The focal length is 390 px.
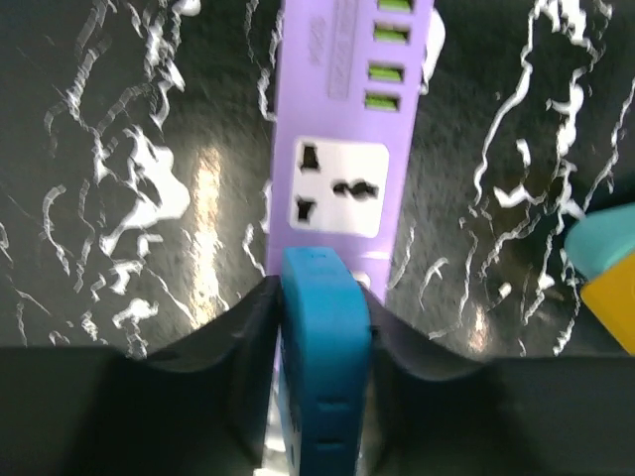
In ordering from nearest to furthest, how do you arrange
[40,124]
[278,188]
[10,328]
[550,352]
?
[278,188] < [40,124] < [10,328] < [550,352]

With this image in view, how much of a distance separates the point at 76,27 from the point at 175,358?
14.6cm

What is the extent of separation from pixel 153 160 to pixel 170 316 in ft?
0.246

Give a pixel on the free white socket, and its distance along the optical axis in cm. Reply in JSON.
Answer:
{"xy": [340, 188], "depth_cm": 13.7}

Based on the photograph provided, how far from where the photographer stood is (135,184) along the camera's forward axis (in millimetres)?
168

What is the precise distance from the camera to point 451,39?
0.158 meters

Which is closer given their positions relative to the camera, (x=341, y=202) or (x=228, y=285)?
(x=341, y=202)

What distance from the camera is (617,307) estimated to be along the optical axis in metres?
0.146

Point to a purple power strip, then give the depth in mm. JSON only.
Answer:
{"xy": [343, 149], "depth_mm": 131}

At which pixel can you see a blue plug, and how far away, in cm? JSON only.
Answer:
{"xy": [322, 367], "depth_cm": 9.8}

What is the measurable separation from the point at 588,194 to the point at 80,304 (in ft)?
0.811

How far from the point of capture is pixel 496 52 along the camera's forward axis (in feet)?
0.527

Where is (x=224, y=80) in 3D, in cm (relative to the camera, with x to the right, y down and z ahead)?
(-3.9, -6.6, 15.7)

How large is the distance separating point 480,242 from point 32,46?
0.682 feet

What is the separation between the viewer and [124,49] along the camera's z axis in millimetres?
152

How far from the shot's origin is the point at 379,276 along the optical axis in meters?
0.155

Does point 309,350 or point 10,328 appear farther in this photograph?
point 10,328

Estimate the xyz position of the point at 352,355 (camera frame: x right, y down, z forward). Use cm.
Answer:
(0.9, 2.9, 9.9)

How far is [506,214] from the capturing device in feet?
0.598

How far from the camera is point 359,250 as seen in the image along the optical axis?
0.148m
